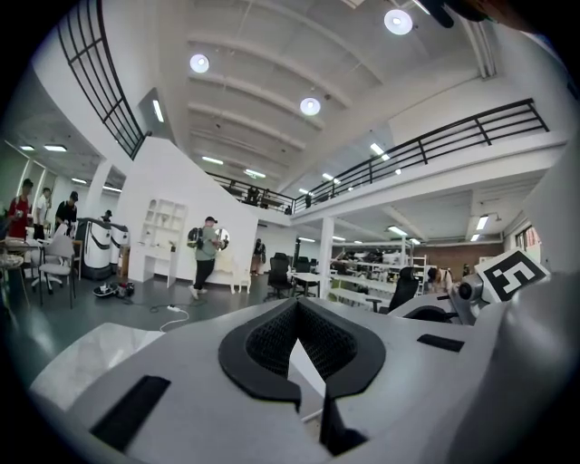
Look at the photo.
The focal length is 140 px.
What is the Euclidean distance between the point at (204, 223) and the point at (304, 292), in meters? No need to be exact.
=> 3.42 m
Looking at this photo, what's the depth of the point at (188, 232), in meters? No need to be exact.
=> 3.10 m
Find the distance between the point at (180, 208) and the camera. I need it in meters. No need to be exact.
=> 3.01 m
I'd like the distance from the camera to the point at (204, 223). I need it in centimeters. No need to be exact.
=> 335 cm
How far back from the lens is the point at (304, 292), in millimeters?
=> 3814 mm
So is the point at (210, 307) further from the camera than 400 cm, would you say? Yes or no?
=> No
